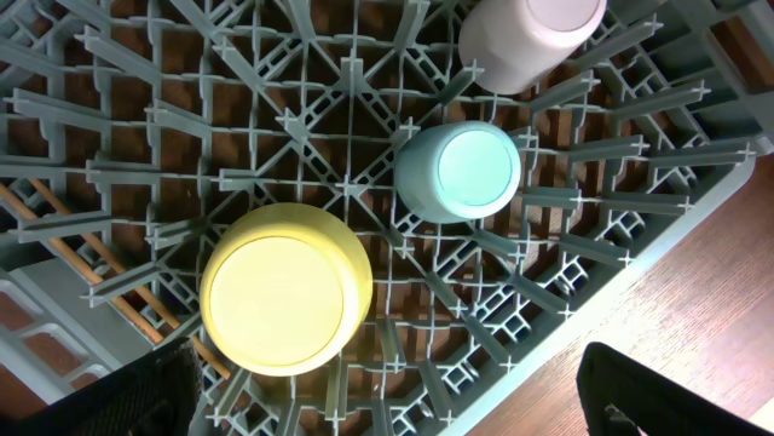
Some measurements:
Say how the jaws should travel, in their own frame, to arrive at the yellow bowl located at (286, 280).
6.0 cm to the left, 6.3 cm down, 12.9 cm forward
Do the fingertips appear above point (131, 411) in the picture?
Yes
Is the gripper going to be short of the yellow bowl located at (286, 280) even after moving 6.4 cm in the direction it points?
Yes
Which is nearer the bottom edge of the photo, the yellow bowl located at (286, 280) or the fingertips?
The fingertips
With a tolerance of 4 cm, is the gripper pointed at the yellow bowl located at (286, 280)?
No
